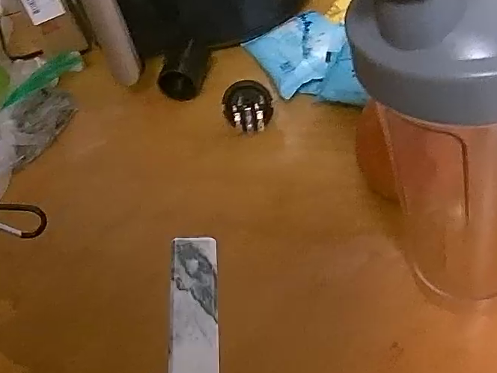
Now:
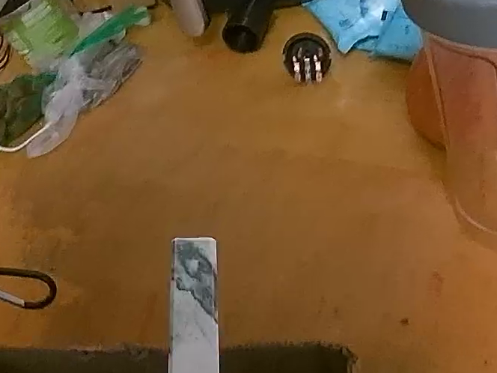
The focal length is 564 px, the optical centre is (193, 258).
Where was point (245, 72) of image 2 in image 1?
[182, 122]
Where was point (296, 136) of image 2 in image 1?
[239, 194]
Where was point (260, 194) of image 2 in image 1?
hidden
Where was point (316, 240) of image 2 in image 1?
[266, 310]
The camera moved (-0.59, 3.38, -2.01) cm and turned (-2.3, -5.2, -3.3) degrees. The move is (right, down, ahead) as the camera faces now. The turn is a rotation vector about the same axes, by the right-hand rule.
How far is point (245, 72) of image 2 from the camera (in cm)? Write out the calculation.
Match in image 1: (182, 122)
Lens distortion: too large to triangulate
Depth: about 50.1 cm
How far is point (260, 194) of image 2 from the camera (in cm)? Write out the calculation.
Match in image 1: hidden, so can't triangulate
Depth: about 40.3 cm
